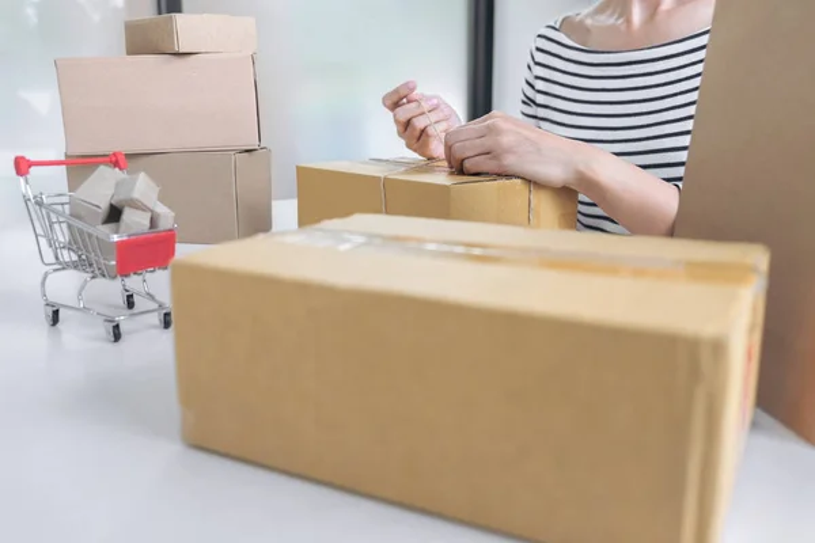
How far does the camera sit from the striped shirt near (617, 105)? Roughly 63.3 in.
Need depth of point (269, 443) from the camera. Roughly 36.5 in.
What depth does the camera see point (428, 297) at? Roughly 33.2 in.
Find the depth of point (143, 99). Roughly 68.6 in.
